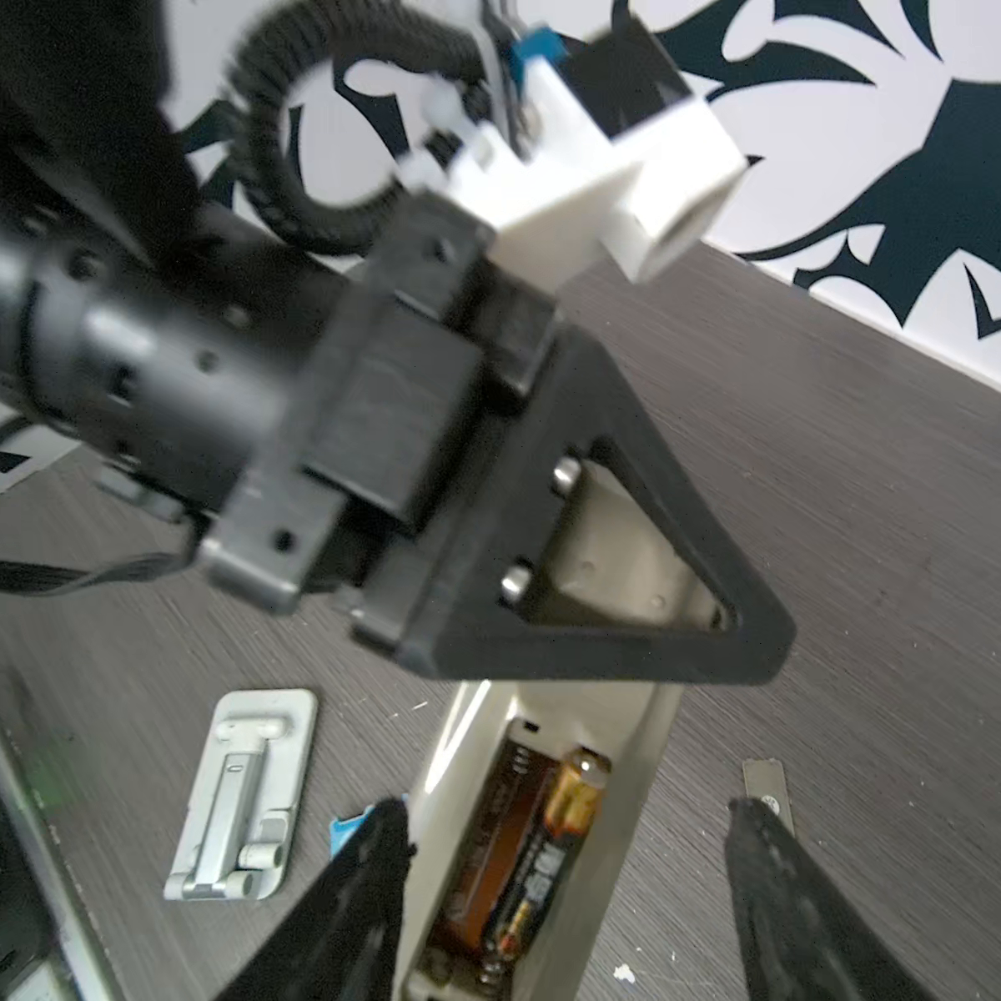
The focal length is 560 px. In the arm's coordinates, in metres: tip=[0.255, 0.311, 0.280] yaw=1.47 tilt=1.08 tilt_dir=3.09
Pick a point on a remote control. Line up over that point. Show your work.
Remote control: pixel (480, 724)
Going straight down, the gripper lands at: (574, 841)
Error right in the picture ≈ -0.019 m
Error up in the picture ≈ 0.020 m
Picture right, in the arm's axes = (cos(yaw), sin(yaw)) = (cos(1.47), sin(1.47)) = (0.101, 0.995)
Picture up, in the arm's axes = (-sin(yaw), cos(yaw)) = (-0.995, 0.101)
Move = error right × picture right + error up × picture up = -0.019 × (0.101, 0.995) + 0.020 × (-0.995, 0.101) = (-0.022, -0.017) m
Goal = tip + move = (0.255, 0.311) + (-0.022, -0.017) = (0.233, 0.294) m
Distance to move = √((-0.022)² + (-0.017)²) = 0.028 m
Lined up to begin with (within 0.02 m)? 0.028 ≥ 0.02, so no
